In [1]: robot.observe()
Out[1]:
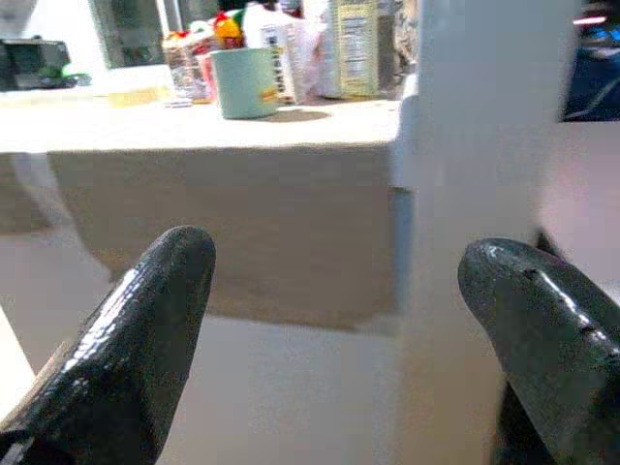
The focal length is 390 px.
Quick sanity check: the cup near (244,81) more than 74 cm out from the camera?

nope

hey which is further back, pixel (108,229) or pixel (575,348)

pixel (108,229)

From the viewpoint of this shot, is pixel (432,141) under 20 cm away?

nope

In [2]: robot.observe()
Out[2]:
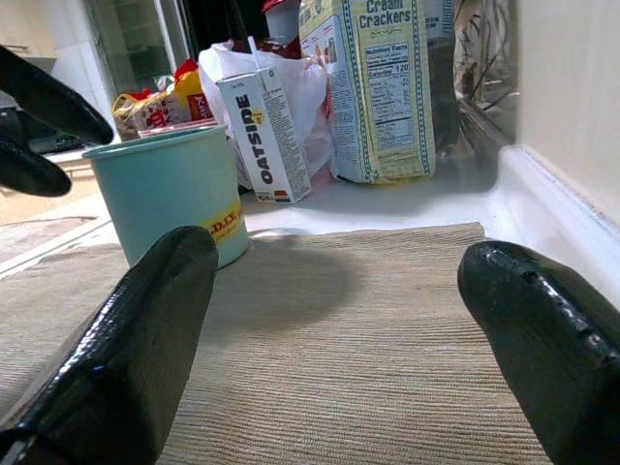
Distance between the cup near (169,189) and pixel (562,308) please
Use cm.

18.4 cm

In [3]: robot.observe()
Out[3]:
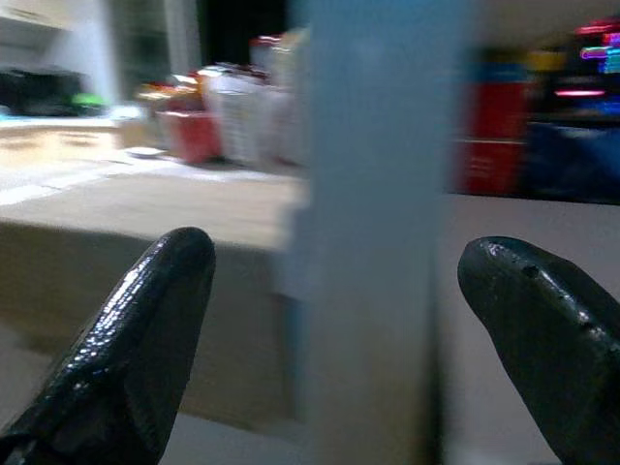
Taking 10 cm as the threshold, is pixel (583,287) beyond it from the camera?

nope

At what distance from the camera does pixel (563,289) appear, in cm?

6.8 cm

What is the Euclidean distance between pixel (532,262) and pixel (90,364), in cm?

7.9 cm

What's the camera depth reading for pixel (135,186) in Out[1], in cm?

35.5 cm

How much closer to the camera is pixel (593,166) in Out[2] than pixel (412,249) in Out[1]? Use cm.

18.5 cm

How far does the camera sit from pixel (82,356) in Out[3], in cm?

5.7 cm

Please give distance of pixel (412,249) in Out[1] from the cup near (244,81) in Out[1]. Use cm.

28.5 cm

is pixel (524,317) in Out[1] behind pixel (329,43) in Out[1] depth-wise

nope

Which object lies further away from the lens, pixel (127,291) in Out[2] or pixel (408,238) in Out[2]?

pixel (408,238) in Out[2]

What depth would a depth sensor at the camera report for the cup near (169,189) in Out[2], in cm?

20.4 cm

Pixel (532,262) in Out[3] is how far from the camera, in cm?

7.6 cm

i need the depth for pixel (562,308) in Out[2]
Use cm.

6.5 cm

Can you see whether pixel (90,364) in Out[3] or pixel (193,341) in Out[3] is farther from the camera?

pixel (193,341) in Out[3]

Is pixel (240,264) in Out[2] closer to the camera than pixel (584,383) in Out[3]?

nope

